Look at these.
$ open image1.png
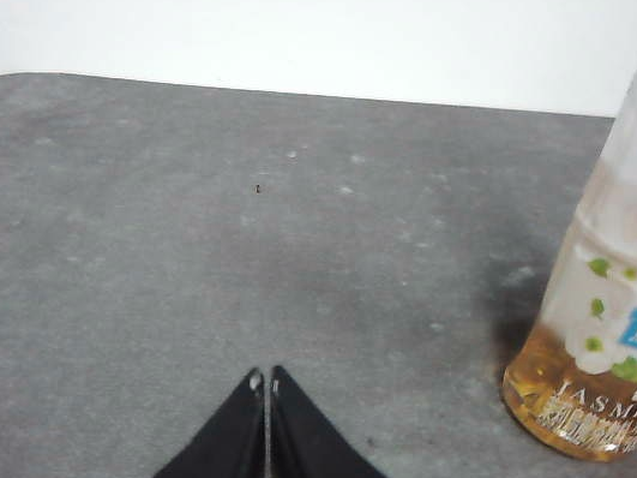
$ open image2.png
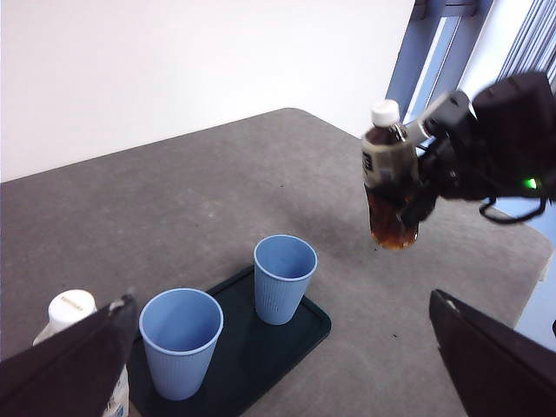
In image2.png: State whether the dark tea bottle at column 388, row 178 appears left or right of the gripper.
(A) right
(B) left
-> A
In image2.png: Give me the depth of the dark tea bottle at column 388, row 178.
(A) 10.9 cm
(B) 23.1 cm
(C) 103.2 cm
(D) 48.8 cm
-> D
